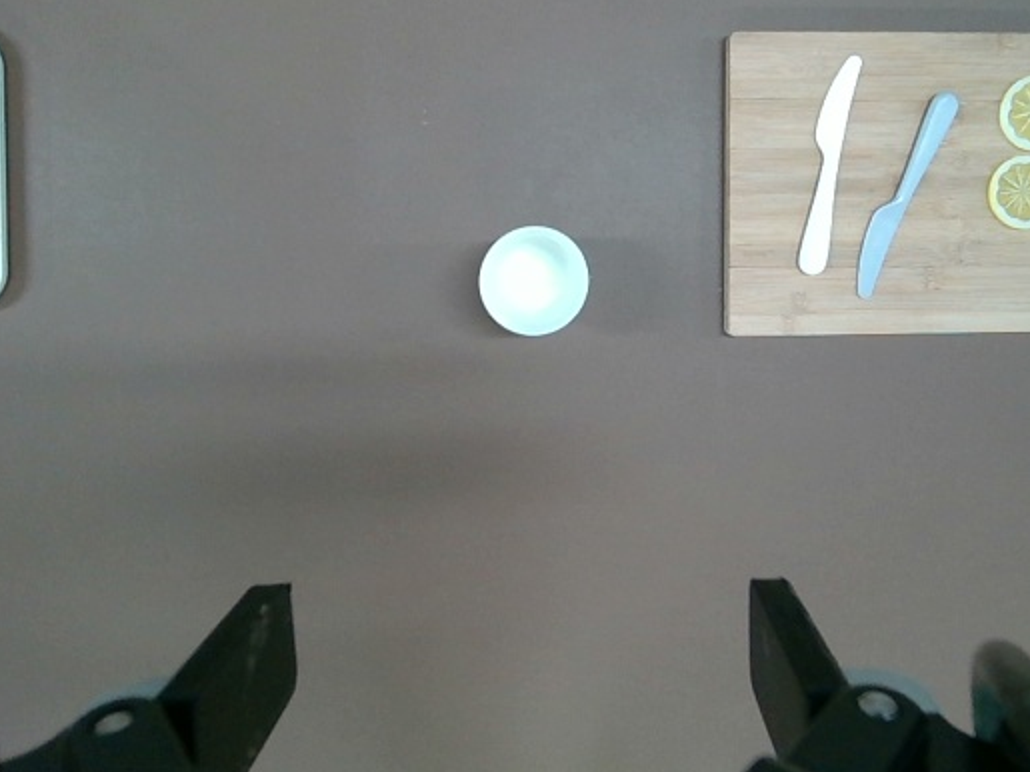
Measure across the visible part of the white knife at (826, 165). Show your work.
Real size ~ 16.5 cm
Endpoints: (808, 272), (844, 63)
Apparent size = sqrt((844 - 808)**2 + (272 - 63)**2) = 212 px
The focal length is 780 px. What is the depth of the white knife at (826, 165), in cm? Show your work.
Distance = focal length * real size / apparent size = 780 * 16.5 / 212 = 60.7 cm
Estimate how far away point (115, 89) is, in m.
0.60
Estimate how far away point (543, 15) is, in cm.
60.5
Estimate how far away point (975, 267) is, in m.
0.62
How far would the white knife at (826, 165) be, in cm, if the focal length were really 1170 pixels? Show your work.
Distance = focal length * real size / apparent size = 1170 * 16.5 / 212 = 91.1 cm
